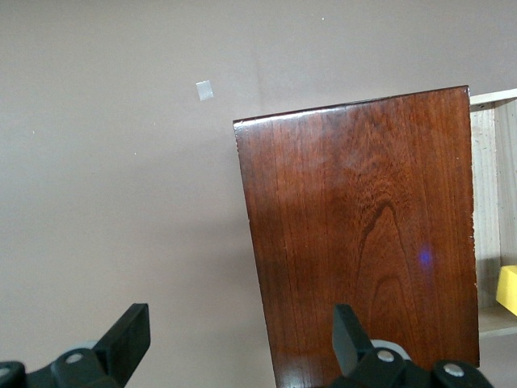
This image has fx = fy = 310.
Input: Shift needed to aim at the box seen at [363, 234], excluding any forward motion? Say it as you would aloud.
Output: Thirteen centimetres to the right, zero centimetres up.
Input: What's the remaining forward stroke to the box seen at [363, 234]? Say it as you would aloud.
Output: Nineteen centimetres.
